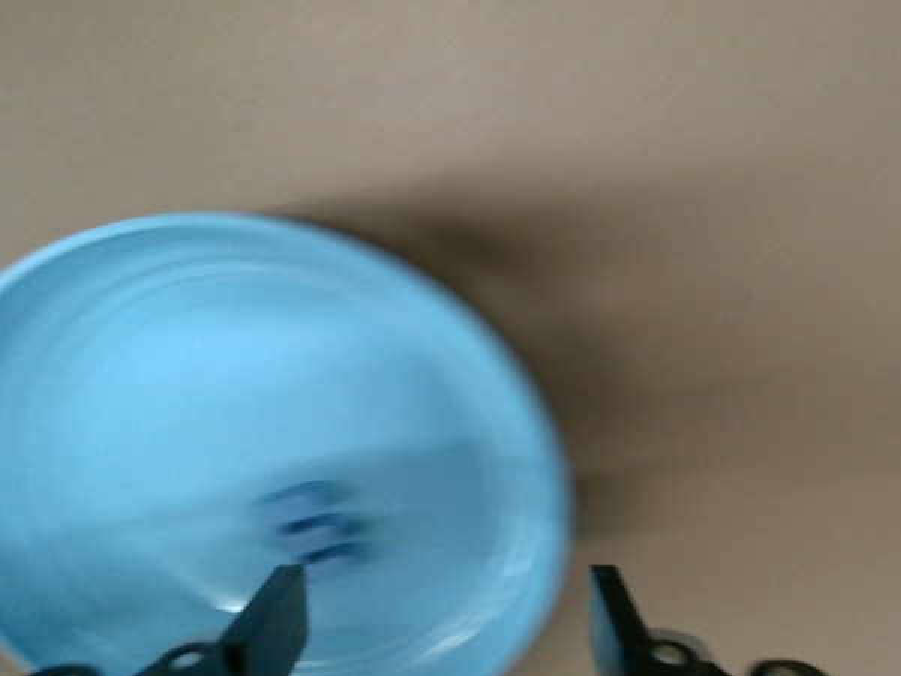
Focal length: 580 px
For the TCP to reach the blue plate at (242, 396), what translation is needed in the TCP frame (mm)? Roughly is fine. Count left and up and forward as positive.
[68, 50, 28]
